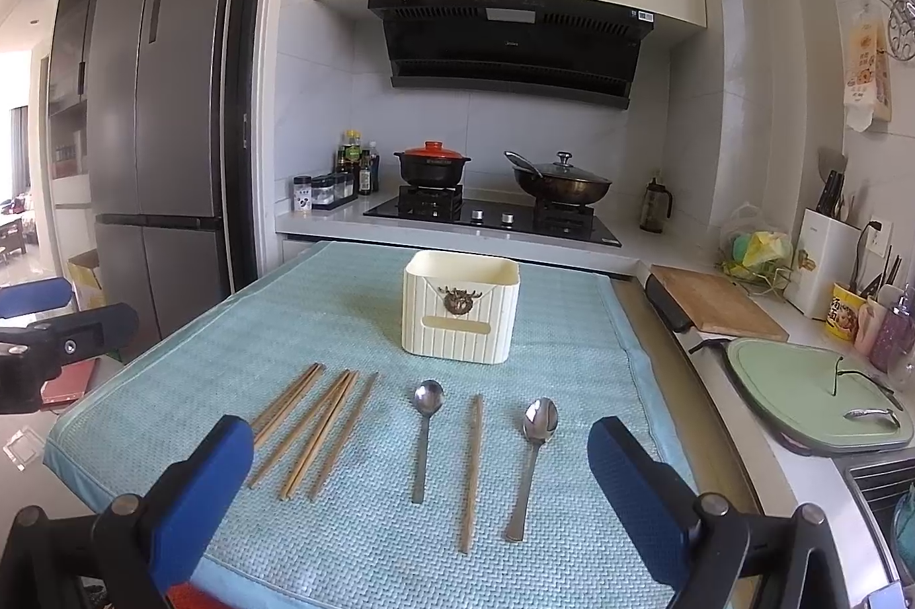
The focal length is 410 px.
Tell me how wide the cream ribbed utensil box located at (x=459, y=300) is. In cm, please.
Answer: 15.8 cm
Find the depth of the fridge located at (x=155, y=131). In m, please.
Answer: 1.095 m
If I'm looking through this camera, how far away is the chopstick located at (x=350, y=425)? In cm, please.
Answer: 44.6 cm
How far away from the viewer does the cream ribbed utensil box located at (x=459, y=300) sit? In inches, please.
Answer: 21.9 in
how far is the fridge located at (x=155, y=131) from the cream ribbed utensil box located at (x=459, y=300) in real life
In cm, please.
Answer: 124.3 cm
